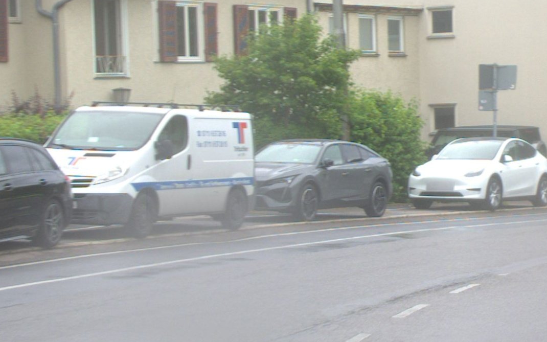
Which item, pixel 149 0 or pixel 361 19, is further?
pixel 361 19

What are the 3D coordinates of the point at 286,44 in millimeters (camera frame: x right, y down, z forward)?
(265, -2637, 36894)

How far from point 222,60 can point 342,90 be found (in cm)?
567

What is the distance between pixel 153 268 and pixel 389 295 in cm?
400

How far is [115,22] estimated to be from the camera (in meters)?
40.2

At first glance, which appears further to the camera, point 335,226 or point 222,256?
point 335,226

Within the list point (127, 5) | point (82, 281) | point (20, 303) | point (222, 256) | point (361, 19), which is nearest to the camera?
point (20, 303)

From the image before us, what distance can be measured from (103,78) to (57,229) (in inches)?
599

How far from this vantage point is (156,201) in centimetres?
2573

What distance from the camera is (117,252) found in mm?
23937

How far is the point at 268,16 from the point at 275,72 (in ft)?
28.6

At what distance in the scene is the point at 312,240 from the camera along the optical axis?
27330 mm

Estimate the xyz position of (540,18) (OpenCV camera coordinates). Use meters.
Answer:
(7.66, -4.35, 50.13)

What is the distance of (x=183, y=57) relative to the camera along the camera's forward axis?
42.0 meters

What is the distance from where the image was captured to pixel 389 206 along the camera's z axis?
111 ft

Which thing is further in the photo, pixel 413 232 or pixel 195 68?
pixel 195 68

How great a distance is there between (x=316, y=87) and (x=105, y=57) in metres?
4.75

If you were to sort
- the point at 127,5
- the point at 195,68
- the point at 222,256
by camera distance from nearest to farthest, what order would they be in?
the point at 222,256 → the point at 127,5 → the point at 195,68

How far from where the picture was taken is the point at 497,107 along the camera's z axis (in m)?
43.1

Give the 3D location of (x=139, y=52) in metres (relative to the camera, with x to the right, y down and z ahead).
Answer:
(-2.96, -2.60, 38.96)

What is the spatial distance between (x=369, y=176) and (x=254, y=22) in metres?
12.3

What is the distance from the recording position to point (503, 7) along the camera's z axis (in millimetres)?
50767

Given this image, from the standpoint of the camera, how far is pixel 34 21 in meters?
38.0
